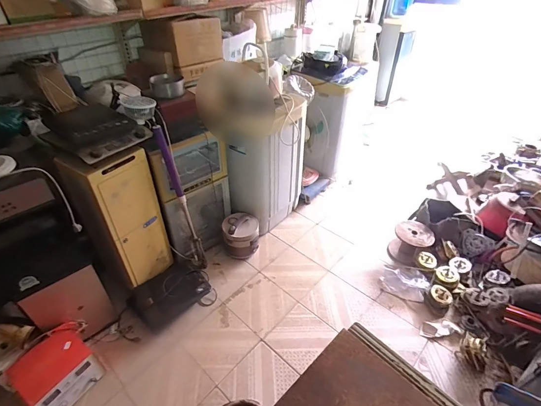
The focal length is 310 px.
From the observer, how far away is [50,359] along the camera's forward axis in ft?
4.030

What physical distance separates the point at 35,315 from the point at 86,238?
34.7 centimetres

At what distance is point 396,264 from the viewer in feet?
6.127

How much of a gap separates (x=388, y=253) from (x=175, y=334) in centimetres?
134.5

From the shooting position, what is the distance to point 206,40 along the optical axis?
165.2 centimetres

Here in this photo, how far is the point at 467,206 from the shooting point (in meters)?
2.122

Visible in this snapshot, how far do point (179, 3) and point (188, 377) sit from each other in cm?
173.7

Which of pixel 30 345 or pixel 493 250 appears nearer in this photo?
pixel 30 345

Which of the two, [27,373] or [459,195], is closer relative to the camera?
[27,373]

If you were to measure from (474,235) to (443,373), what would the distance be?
2.870 feet

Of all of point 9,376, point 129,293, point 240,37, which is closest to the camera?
point 9,376

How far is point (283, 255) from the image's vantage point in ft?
6.222

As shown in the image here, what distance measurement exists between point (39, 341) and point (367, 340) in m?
1.282

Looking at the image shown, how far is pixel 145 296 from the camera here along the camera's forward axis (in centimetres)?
151.4

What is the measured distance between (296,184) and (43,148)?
138.1 cm

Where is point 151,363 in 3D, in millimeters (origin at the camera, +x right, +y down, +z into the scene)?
(-548, 735, 1387)

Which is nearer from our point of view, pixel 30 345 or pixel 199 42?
pixel 30 345

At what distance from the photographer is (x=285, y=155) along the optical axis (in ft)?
5.692

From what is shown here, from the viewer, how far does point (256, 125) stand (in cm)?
156.0

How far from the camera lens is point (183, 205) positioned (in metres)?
1.484

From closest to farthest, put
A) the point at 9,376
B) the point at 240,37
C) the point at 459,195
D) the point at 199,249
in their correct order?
the point at 9,376
the point at 199,249
the point at 240,37
the point at 459,195

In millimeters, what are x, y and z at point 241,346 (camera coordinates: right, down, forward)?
(-140, 687, 1478)

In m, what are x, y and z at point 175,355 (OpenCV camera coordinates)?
(-0.445, 0.708, 1.416)
